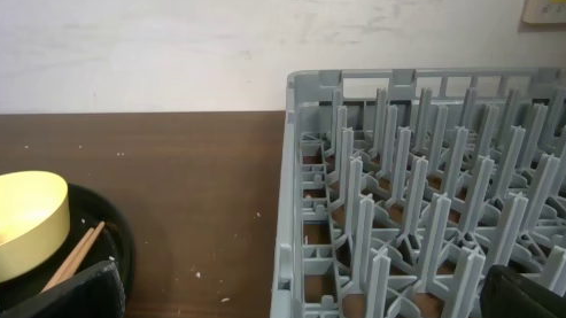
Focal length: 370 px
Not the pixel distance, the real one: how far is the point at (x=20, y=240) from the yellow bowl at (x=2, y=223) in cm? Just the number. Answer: 9.9
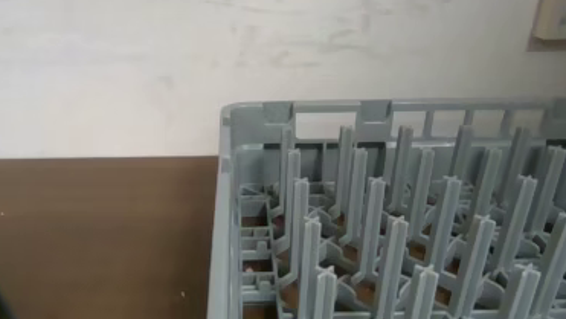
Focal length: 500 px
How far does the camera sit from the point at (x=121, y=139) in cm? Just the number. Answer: 60.9
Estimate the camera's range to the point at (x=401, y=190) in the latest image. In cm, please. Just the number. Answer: 49.4
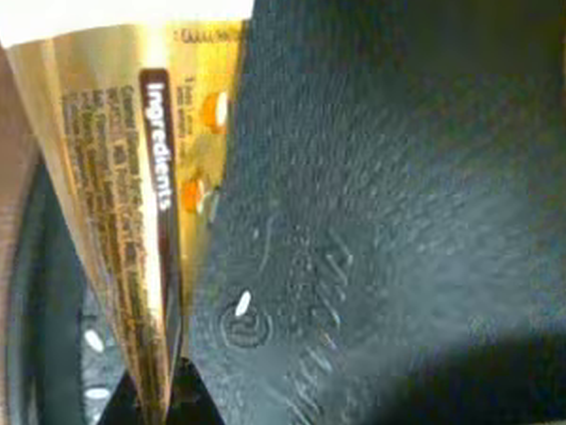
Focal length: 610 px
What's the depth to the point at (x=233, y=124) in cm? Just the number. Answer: 15.3
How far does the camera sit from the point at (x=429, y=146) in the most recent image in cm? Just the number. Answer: 15.4
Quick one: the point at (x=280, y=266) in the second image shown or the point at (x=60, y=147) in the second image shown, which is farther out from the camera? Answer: point at (x=60, y=147) in the second image shown
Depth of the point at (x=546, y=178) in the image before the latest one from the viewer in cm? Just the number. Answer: 44.8
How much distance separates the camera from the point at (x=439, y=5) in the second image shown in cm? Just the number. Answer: 57.8
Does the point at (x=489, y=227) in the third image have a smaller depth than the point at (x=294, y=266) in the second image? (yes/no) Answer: yes
